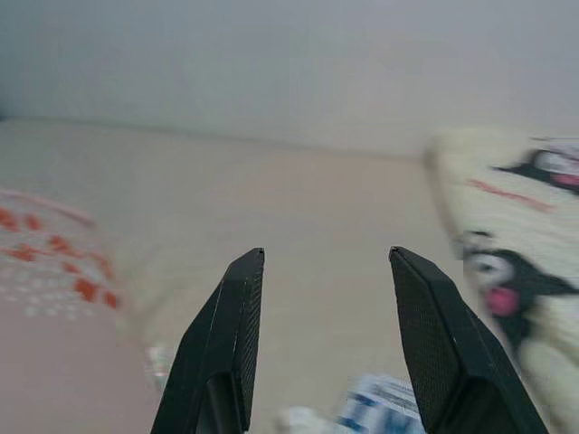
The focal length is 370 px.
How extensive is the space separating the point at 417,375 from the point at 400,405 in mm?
359

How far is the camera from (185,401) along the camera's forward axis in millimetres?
61

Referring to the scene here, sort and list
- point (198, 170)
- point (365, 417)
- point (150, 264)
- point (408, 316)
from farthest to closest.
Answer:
point (198, 170)
point (150, 264)
point (365, 417)
point (408, 316)

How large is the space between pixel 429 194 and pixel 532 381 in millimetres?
462

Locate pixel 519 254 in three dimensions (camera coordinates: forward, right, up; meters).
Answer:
(0.582, 0.371, -0.071)

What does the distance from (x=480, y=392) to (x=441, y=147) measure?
0.92 meters

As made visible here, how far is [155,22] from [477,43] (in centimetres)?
75.4

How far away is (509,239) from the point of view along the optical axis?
61.9 centimetres

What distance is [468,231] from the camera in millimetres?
668

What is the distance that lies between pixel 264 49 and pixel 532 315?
761mm

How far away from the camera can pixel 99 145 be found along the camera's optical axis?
0.92 metres

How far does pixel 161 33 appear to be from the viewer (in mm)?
874

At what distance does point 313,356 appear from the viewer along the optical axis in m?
0.46

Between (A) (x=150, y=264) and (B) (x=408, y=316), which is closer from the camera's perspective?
(B) (x=408, y=316)

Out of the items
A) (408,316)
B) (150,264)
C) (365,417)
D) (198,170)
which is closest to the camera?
(408,316)

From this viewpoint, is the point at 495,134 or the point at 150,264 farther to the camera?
the point at 495,134

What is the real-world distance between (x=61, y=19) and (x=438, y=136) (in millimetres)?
986

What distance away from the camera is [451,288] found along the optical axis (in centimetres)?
8.2

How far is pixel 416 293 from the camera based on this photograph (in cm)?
8.8

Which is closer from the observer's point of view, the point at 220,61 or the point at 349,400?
the point at 349,400

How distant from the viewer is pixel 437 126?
91.6 cm

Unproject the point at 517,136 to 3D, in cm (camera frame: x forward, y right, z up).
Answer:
(88.4, 55.6, 18.4)

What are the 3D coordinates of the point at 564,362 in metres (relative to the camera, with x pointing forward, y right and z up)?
(0.416, 0.318, -0.176)
